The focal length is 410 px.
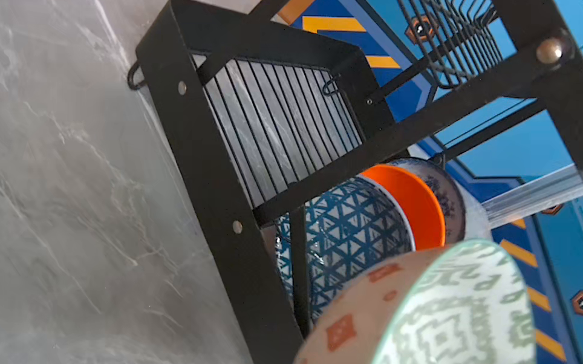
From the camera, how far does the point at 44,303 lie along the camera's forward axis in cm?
22.2

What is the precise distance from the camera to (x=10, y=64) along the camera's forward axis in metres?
0.263

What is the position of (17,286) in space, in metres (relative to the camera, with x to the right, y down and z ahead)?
(-0.144, 0.052, 0.216)

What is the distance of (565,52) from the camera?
15.2cm

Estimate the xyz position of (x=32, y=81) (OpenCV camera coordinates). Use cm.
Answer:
(-16.5, -5.9, 26.9)

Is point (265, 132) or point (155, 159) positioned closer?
point (155, 159)

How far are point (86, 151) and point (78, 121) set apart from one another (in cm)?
2.1

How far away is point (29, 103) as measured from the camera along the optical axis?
0.261 meters

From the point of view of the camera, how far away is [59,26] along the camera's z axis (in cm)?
29.9

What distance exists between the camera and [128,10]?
352 millimetres

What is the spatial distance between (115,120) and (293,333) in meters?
0.188

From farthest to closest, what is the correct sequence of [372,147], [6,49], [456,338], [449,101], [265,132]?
1. [265,132]
2. [6,49]
3. [372,147]
4. [449,101]
5. [456,338]

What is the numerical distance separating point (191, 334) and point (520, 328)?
20.1 centimetres

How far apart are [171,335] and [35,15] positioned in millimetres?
224

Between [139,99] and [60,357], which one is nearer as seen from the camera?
[60,357]

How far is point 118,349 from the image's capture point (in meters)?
0.237

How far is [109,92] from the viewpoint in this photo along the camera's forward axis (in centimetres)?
30.5

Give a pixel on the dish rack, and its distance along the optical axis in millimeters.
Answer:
(219, 177), 267 millimeters
